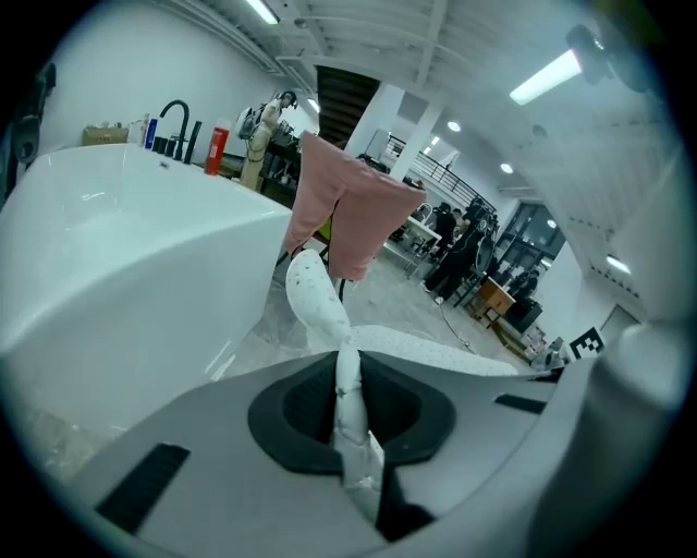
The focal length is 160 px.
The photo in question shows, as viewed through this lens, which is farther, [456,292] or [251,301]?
[456,292]

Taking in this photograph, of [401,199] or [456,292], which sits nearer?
[401,199]

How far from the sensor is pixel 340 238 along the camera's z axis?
0.784 metres

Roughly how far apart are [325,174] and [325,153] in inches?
3.46

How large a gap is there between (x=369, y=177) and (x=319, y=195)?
240 mm

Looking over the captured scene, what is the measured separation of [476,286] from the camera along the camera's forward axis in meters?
2.760

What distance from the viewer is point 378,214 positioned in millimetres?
688

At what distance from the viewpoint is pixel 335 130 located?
299.5 cm

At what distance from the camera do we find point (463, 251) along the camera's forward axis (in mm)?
1975

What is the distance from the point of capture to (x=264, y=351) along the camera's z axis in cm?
63.0

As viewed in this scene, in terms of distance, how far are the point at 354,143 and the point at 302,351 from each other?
294.5 centimetres

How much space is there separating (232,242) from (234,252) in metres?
0.030

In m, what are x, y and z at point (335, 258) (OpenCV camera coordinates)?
(-0.058, -0.078, 0.845)

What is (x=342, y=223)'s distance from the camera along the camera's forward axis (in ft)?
2.413

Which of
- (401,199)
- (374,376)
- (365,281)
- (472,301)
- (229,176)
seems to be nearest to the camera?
(374,376)

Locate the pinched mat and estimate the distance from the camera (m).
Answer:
[352, 409], 0.083 m

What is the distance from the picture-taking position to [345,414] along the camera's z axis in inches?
3.20

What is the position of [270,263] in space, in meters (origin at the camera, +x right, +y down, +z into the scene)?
(-0.273, -0.038, 0.555)
